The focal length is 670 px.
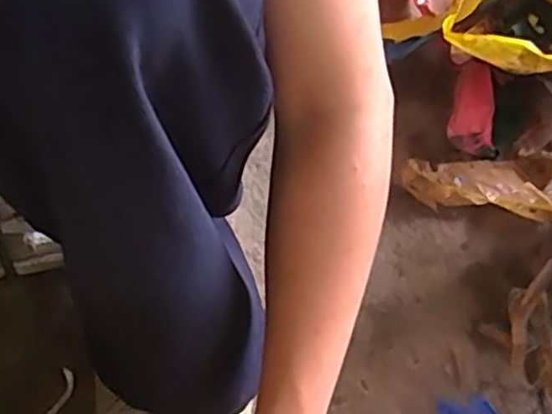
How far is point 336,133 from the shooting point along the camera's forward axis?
0.296 meters

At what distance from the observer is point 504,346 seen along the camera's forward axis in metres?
0.487

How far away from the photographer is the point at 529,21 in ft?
1.935

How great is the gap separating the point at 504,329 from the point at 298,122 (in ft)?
0.934

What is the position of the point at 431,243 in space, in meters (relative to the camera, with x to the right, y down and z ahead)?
(0.133, 0.031, 0.556)

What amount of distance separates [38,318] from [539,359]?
0.388 meters

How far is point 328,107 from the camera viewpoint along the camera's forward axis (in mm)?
291

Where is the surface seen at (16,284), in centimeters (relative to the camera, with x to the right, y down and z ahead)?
(-20.7, 6.4, 55.2)

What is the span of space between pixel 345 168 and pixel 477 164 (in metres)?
0.318

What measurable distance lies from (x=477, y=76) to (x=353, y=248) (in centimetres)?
38.2

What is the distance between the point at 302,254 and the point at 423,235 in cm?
26.3

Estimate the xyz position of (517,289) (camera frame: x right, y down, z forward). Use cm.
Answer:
(19.2, 6.5, 50.8)

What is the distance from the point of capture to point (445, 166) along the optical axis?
0.575 metres

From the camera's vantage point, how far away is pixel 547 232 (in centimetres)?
54.9

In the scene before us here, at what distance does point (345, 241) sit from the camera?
0.316 meters

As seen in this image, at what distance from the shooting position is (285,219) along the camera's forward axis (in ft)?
1.081

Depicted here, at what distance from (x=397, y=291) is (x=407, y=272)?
0.020 meters

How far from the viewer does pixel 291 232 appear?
12.90 inches
